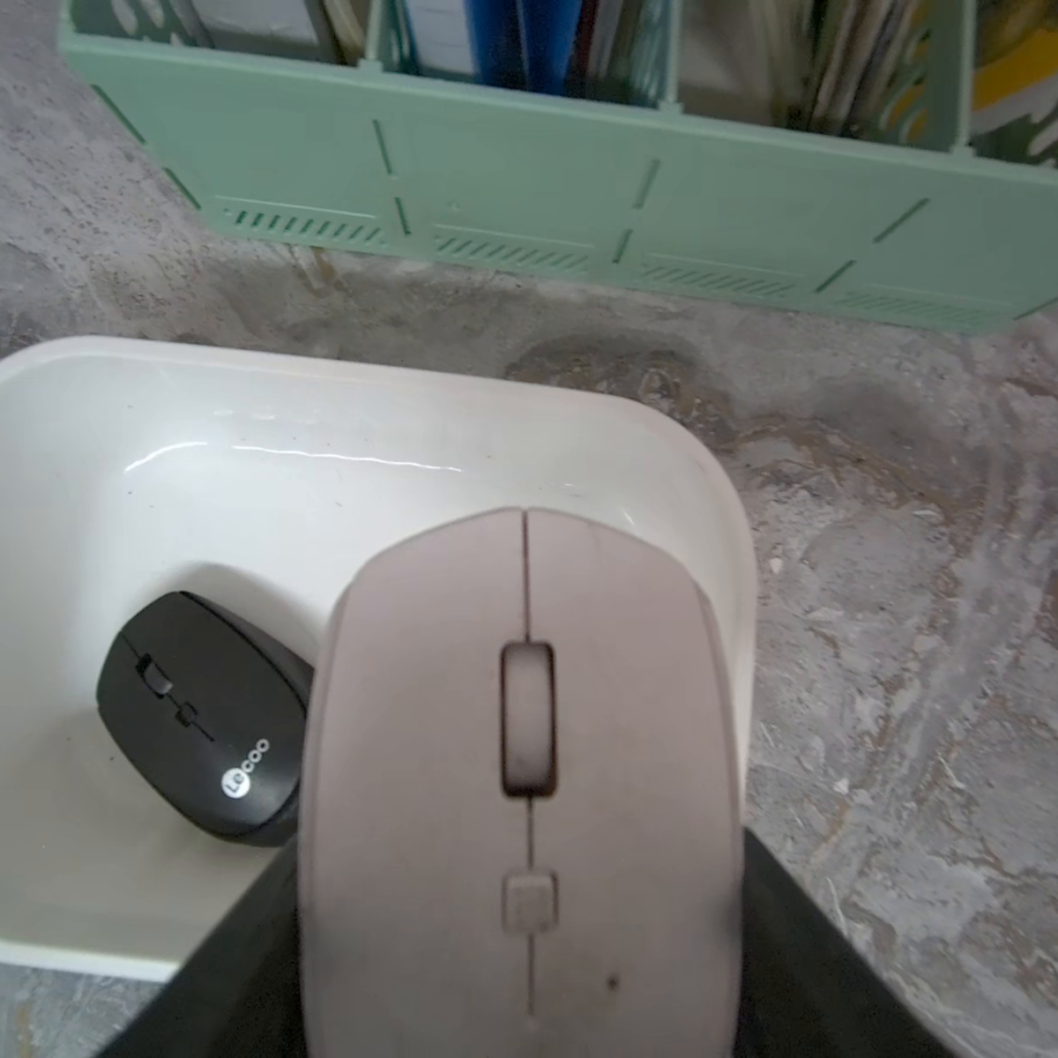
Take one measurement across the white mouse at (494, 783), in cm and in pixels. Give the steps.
True span ≈ 5.6 cm
Edges: (304, 783), (737, 783)
Span in the image = 737 − 304 = 433 px
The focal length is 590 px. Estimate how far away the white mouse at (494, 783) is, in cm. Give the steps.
Distance = focal length × true span / span in the image = 590 × 5.6 / 433 = 7.6 cm
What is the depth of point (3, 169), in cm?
24.6
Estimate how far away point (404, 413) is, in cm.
20.7
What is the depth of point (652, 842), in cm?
7.5
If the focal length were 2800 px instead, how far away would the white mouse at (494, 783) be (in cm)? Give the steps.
Distance = focal length × true span / span in the image = 2800 × 5.6 / 433 = 36.2 cm
